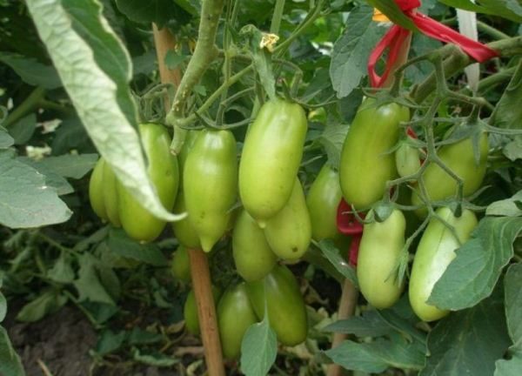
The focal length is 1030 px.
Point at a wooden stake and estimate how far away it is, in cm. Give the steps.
Position in the image: (161, 53)
Endpoints: (155, 23), (170, 109)
Apparent size = sqrt((170 - 155)^2 + (109 - 23)^2) = 87 px
Physical size ≈ 8.2 cm
Depth = focal length * physical size / apparent size = 1030 * 8.2 / 87 = 97.1 cm
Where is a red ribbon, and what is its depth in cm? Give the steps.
Position in the image: (350, 229)
Endpoints: (343, 198), (356, 265)
Apparent size = sqrt((356 - 343)^2 + (265 - 198)^2) = 68 px
Physical size ≈ 5.8 cm
Depth = focal length * physical size / apparent size = 1030 * 5.8 / 68 = 87.9 cm
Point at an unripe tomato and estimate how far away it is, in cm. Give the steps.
Position in the image: (271, 158)
Endpoints: (257, 220), (285, 101)
Apparent size = sqrt((285 - 257)^2 + (220 - 101)^2) = 122 px
Physical size ≈ 9.2 cm
Depth = focal length * physical size / apparent size = 1030 * 9.2 / 122 = 77.7 cm
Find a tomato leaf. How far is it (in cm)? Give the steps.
Position in the image: (378, 355)
Endpoints: (327, 355), (424, 354)
Apparent size = sqrt((424 - 327)^2 + (355 - 354)^2) = 97 px
Physical size ≈ 8.3 cm
Depth = focal length * physical size / apparent size = 1030 * 8.3 / 97 = 88.1 cm
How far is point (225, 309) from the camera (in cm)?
104.7
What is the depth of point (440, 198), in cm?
83.9
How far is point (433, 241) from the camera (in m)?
0.80
